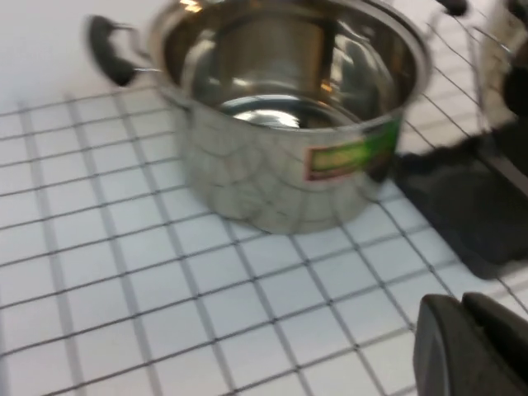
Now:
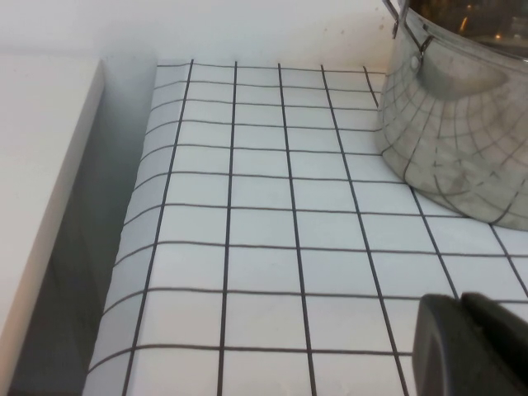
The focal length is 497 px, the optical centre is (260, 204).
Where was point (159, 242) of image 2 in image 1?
out of view
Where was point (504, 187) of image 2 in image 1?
[288, 208]
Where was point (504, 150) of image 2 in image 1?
[279, 182]
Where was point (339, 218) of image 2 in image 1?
[161, 270]
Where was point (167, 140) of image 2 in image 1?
out of view
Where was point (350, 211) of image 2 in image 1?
[170, 259]
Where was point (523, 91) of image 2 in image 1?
[276, 143]
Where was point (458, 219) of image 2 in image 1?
[262, 237]
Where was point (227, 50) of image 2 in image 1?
[6, 96]
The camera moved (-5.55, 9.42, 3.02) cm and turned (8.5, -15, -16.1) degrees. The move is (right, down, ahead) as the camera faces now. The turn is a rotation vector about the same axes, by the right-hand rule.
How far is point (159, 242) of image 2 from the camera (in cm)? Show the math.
Same point in image 1: out of view, so can't triangulate
Depth by eye ≈ 34.9 cm
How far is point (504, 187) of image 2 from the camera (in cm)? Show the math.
Same point in image 1: (288, 208)
Lens distortion: small
With the camera's turn undone = (288, 208) rotated by (-8.5, 15, 16.1) degrees = (410, 311)
Shift in y = 311 - 187 = 124 px
Pixels from centre = 311 - 204 = 107 px
Depth = (focal length × move down - pixels from centre × move ahead) / shift = (497 × 9.42 - 107 × 3.02) / 124 = (4681.74 - 323.14) / 124 = 4358.6 / 124 = 35.2 cm
